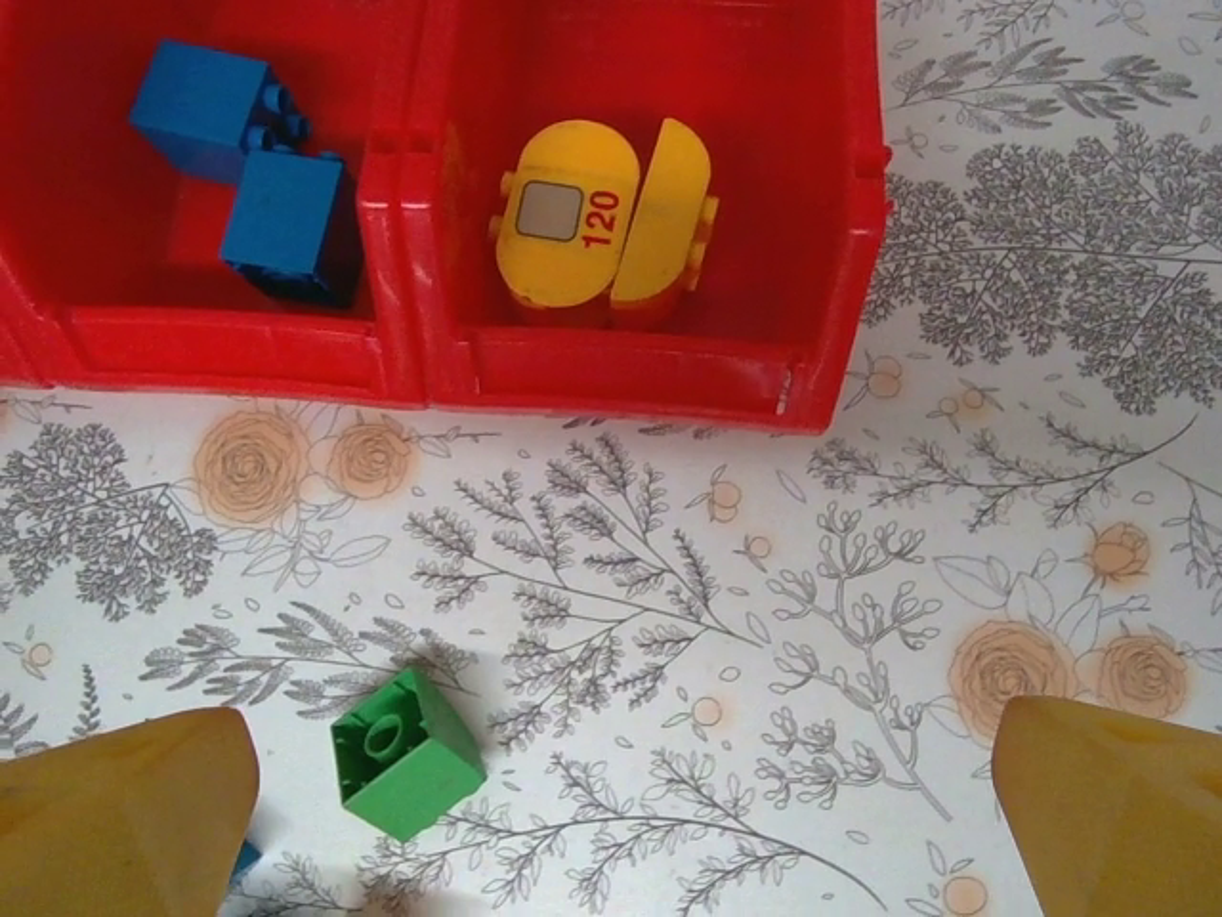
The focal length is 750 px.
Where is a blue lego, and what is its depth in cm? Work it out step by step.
Location: (210, 106)
Endpoints: (205, 178), (236, 56)
Span in the image = √((236 − 205)² + (178 − 56)²) = 126 px
Physical span ≈ 4.3 cm
Depth = focal length × physical span ÷ span in the image = 750 × 4.3 ÷ 126 = 25.6 cm
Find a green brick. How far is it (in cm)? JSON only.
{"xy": [409, 763], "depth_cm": 20.7}
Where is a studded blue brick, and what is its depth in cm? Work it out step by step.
Location: (294, 234)
Endpoints: (286, 296), (305, 156)
Span in the image = √((305 − 286)² + (296 − 156)²) = 141 px
Physical span ≈ 4.5 cm
Depth = focal length × physical span ÷ span in the image = 750 × 4.5 ÷ 141 = 23.9 cm
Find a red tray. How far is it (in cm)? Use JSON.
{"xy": [430, 90], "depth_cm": 18.9}
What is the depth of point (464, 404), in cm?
22.3
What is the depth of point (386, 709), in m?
0.231
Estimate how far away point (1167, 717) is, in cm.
23.2
